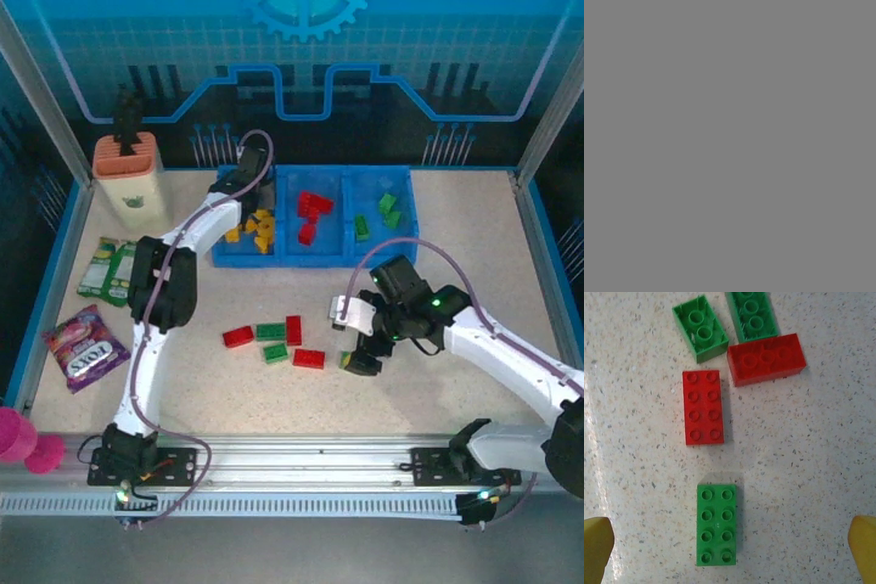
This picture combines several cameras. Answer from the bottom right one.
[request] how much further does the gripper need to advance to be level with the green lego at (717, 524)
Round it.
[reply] About 7 centimeters.
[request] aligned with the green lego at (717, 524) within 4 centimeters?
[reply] No.
